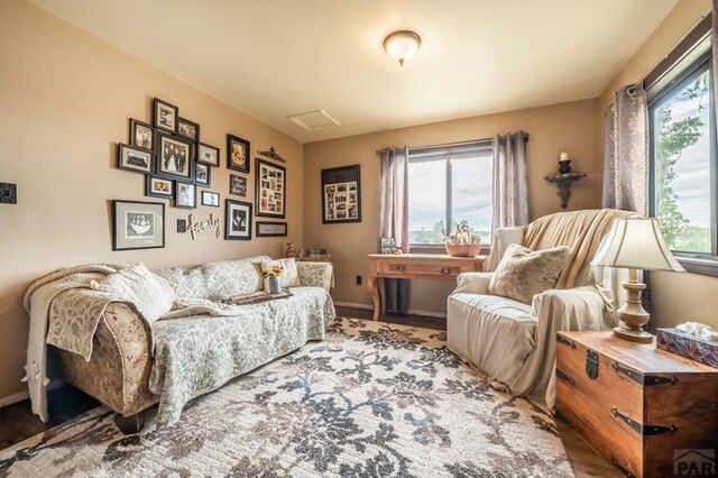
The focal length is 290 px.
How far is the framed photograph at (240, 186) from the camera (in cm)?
318.8
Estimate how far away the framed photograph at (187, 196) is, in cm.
262.1
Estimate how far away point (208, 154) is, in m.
2.83
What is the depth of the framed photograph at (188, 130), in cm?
263.7
